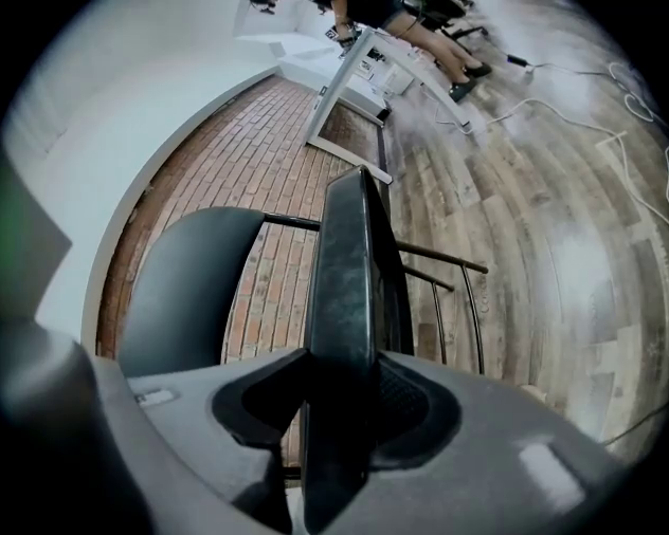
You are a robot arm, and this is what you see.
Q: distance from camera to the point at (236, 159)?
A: Around 713mm.
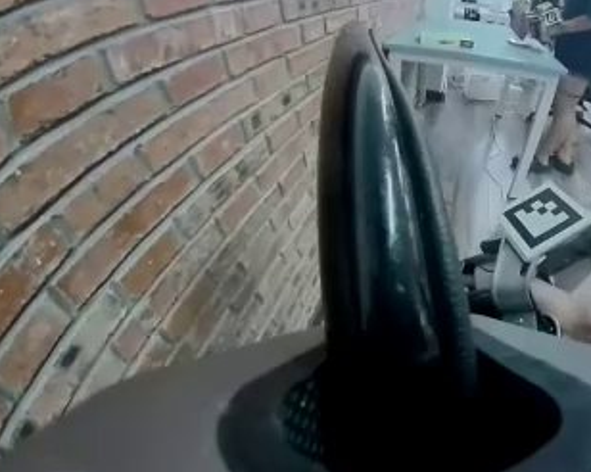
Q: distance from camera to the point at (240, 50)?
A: Around 443mm.
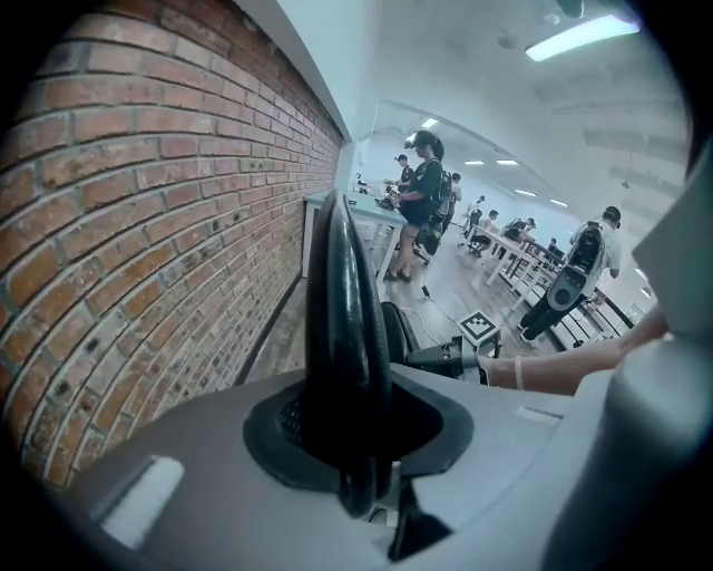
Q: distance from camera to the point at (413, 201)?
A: Around 1385mm.
